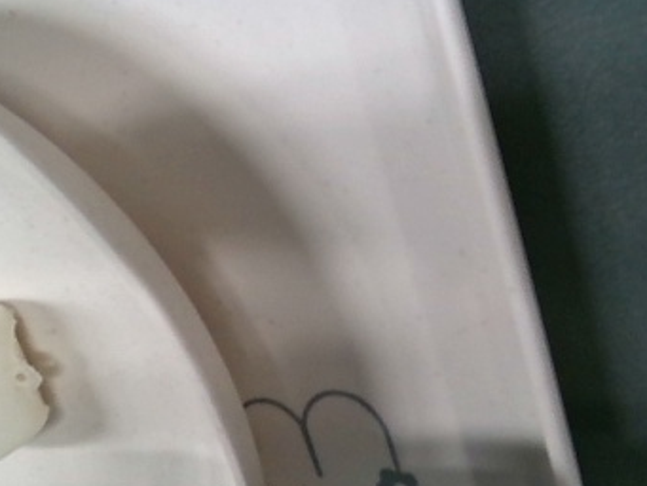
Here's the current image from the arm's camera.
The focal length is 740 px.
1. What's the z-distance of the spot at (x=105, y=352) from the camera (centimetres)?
16.3 centimeters
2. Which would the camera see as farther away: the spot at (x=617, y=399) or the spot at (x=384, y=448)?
the spot at (x=384, y=448)
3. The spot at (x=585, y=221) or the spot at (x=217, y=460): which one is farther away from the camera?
the spot at (x=217, y=460)
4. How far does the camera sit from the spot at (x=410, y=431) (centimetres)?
14.9 centimeters
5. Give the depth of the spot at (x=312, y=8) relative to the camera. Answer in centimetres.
13.1 centimeters
